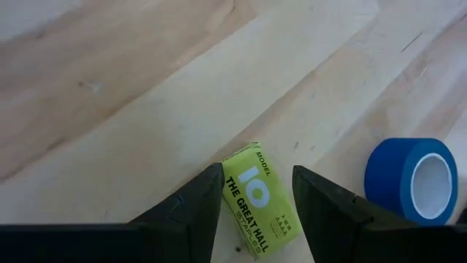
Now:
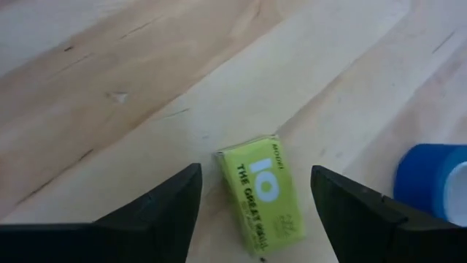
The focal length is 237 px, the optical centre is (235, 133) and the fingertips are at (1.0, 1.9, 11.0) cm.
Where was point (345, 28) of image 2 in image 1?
[317, 27]
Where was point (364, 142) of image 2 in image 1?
[336, 136]
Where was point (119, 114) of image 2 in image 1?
[92, 104]
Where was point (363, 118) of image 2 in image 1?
[335, 113]
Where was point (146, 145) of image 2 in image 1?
[121, 136]
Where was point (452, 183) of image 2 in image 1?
[417, 175]
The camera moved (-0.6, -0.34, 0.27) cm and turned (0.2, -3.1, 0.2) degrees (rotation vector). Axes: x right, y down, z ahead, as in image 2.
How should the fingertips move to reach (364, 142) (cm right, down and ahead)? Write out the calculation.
Match in image 1: (336, 136)
Lens distortion: small, but the shift is too small to rely on once the turn is undone
Depth by eye ≈ 14.2 cm
Right of the camera = (x - centre x) × depth / focal length = (364 - 235) × 14.2 / 237 = 7.7 cm
Down from the camera = (y - centre y) × depth / focal length = (142 - 133) × 14.2 / 237 = 0.5 cm
Offset = (right, down, depth) - fingertips = (7.7, 0.5, 14.2) - (1.0, 1.9, 11.0) = (6.7, -1.4, 3.2) cm
Is that point where the fingertips would close? no
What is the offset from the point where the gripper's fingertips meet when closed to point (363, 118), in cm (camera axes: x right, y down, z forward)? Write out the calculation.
Match in image 1: (335, 113)
Lens distortion: small
Without the rotation = (335, 113) rotated by (-0.2, 3.1, -0.2) degrees = (350, 113)
Disparity in x = 350 - 363 = -13 px
Pixels from centre = 350 - 235 = 115 px
Depth = (focal length × move right - pixels from centre × move ahead) / disparity = (237 × (-0.6) - 115 × 0.27) / (-13) = (-142.2 - 31.05) / (-13) = -173.25 / (-13) = 13.3 cm
Right of the camera = (x - centre x) × depth / focal length = (363 - 235) × 13.3 / 237 = 7.2 cm
Down from the camera = (y - centre y) × depth / focal length = (118 - 133) × 13.3 / 237 = -0.8 cm
Offset = (right, down, depth) - fingertips = (7.2, -0.8, 13.3) - (1.0, 1.9, 11.0) = (6.2, -2.7, 2.3) cm
Is that point where the fingertips would close? no
